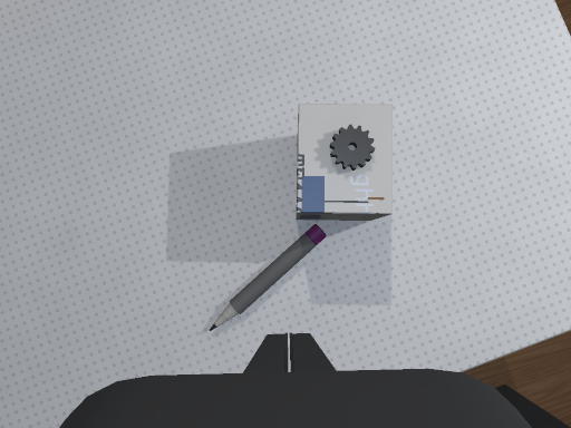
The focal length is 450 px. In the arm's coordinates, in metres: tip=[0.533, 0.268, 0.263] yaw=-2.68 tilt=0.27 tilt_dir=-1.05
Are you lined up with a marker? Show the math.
Marker: pixel (271, 274)
Where the gripper would land: (292, 279)
Gap right in the image ≈ -0.018 m
Gap up in the image ≈ 0.007 m
Image right, in the arm's axes = (cos(yaw), sin(yaw)) = (cos(-2.68), sin(-2.68)) = (-0.895, -0.445)
Image up, in the arm's axes = (-sin(yaw), cos(yaw)) = (0.445, -0.895)
Move = gap right × image right + gap up × image up = -0.018 × (-0.895, -0.445) + 0.007 × (0.445, -0.895) = (0.019, 0.002) m
New position = tip + move = (0.533, 0.268) + (0.019, 0.002) = (0.552, 0.270) m
Length of the move = √(0.019² + 0.002²) = 0.019 m
Lined up (within 0.02 m)? 0.019 < 0.02, so yes
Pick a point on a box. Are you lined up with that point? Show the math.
Box: pixel (334, 181)
Where the gripper would land: (292, 279)
Gap right in the image ≈ 0.034 m
Gap up in the image ≈ 0.079 m
Image right, in the arm's axes = (cos(yaw), sin(yaw)) = (cos(-2.68), sin(-2.68)) = (-0.895, -0.445)
Image up, in the arm's axes = (-sin(yaw), cos(yaw)) = (0.445, -0.895)
Move = gap right × image right + gap up × image up = 0.034 × (-0.895, -0.445) + 0.079 × (0.445, -0.895) = (0.005, -0.086) m
New position = tip + move = (0.533, 0.268) + (0.005, -0.086) = (0.538, 0.182) m
Length of the move = √(0.005² + (-0.086)²) = 0.086 m
Lined up (within 0.02 m)? 0.086 ≥ 0.02, so no
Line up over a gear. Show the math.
Gear: pixel (355, 140)
Where the gripper would land: (292, 279)
Gap right in the image ≈ 0.049 m
Gap up in the image ≈ 0.106 m
Image right, in the arm's axes = (cos(yaw), sin(yaw)) = (cos(-2.68), sin(-2.68)) = (-0.895, -0.445)
Image up, in the arm's axes = (-sin(yaw), cos(yaw)) = (0.445, -0.895)
Move = gap right × image right + gap up × image up = 0.049 × (-0.895, -0.445) + 0.106 × (0.445, -0.895) = (0.003, -0.117) m
New position = tip + move = (0.533, 0.268) + (0.003, -0.117) = (0.536, 0.151) m
Length of the move = √(0.003² + (-0.117)²) = 0.117 m
Lined up already (within 0.02 m)? 0.117 ≥ 0.02, so no
